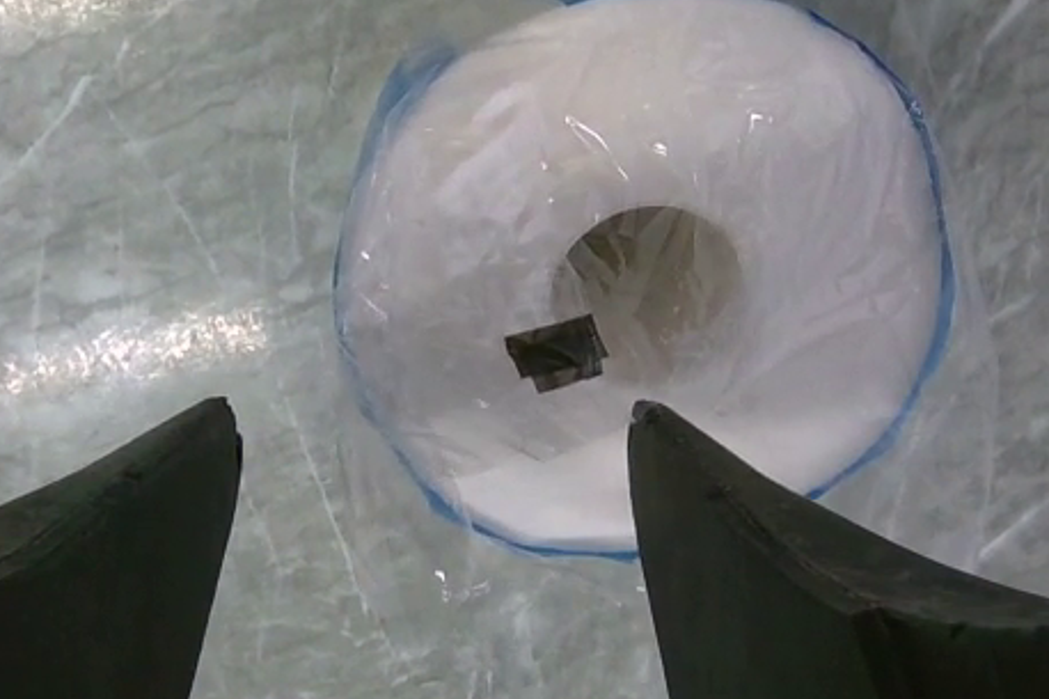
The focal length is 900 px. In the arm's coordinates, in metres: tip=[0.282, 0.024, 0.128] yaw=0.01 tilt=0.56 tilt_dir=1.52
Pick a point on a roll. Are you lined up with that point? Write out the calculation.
Roll: pixel (660, 191)
Where the gripper would land: (430, 392)
Offset right in the picture ≈ 0.039 m
Offset up in the picture ≈ 0.036 m
Picture right, in the arm's axes = (cos(yaw), sin(yaw)) = (cos(0.01), sin(0.01)) = (1.000, 0.010)
Picture up, in the arm's axes = (-sin(yaw), cos(yaw)) = (-0.010, 1.000)
Move = offset right × picture right + offset up × picture up = 0.039 × (1.000, 0.010) + 0.036 × (-0.010, 1.000) = (0.039, 0.036) m
New position = tip + move = (0.282, 0.024) + (0.039, 0.036) = (0.321, 0.060) m
Distance to move = √(0.039² + 0.036²) = 0.053 m
Lined up (within 0.02 m)? 0.053 ≥ 0.02, so no
